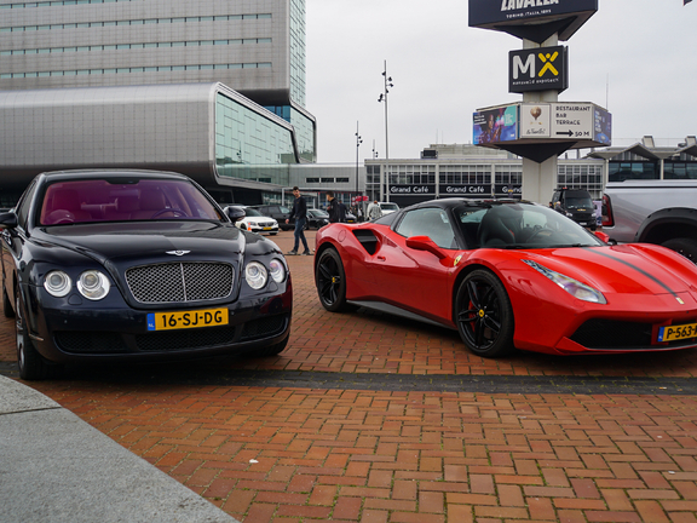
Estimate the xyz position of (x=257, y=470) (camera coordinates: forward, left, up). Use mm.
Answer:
(2860, 415, -950)

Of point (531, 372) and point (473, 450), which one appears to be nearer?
point (473, 450)

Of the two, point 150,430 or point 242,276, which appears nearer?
point 150,430

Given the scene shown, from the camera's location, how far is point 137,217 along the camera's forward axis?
525 cm

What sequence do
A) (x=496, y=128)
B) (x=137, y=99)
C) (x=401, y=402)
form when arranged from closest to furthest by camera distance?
(x=401, y=402)
(x=496, y=128)
(x=137, y=99)

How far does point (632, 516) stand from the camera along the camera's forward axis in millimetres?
2370

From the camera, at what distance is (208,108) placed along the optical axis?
59283 mm

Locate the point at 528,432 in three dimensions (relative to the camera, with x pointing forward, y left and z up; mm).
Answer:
(3311, -952, -907)

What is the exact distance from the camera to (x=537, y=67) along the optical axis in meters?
39.3

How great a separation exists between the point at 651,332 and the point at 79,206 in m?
4.53

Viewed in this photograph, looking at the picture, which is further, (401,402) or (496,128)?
(496,128)

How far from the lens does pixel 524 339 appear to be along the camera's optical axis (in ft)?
14.9

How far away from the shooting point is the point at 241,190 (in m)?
68.0

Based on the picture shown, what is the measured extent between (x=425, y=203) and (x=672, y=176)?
7694cm

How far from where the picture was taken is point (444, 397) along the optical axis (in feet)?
13.1

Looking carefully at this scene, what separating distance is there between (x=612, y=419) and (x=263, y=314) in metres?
2.32

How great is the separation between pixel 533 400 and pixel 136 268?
2.66 meters

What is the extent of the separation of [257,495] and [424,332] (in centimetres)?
370

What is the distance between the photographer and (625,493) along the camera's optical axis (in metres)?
2.57

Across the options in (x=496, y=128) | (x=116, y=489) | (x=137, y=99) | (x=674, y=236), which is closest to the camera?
(x=116, y=489)

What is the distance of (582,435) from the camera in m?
3.27

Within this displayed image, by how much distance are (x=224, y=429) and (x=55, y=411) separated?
1024 millimetres

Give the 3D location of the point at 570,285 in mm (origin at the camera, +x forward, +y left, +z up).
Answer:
(4400, -1564, -166)
